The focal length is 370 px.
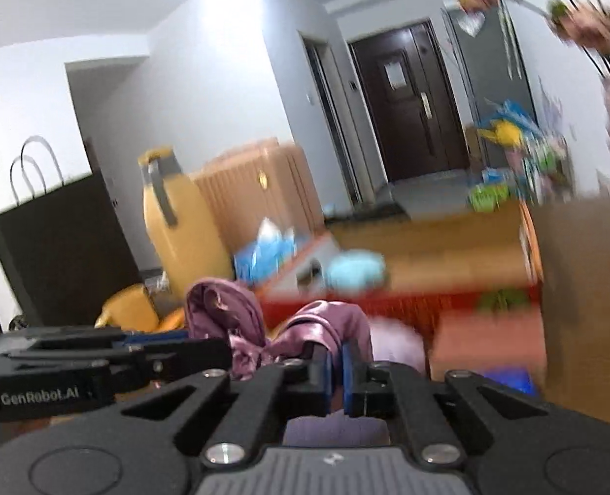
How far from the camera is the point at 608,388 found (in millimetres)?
199

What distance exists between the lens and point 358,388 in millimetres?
92

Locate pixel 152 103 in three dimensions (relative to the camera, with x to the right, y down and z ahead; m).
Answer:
(-1.631, -1.530, 3.442)

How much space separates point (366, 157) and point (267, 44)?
6.916 ft

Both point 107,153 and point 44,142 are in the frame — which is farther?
point 107,153

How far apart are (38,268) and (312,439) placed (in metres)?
0.569

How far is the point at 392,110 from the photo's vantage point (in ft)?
15.020

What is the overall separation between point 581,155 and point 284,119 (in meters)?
2.249

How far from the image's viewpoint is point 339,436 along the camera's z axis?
0.830 feet

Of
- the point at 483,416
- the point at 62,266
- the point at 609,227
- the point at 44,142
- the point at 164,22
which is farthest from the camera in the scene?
the point at 164,22

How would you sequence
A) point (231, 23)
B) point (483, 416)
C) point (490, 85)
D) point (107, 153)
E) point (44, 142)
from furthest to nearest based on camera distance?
1. point (107, 153)
2. point (231, 23)
3. point (490, 85)
4. point (44, 142)
5. point (483, 416)

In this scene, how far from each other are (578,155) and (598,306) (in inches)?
65.78

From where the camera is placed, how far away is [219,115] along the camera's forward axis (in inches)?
124.28

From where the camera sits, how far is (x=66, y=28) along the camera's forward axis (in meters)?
2.283

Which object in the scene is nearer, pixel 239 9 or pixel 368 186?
pixel 239 9

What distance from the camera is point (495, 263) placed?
1.500 ft

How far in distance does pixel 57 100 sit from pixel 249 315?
326.3 centimetres

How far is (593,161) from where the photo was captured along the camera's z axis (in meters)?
1.214

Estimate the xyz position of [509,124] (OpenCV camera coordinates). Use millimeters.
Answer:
(1475, -924, 2272)

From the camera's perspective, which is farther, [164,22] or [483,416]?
[164,22]

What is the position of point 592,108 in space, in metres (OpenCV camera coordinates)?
(1.163, -0.594, 1.084)

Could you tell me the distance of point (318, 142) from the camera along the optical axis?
339.0cm

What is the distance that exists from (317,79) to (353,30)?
1.409 meters
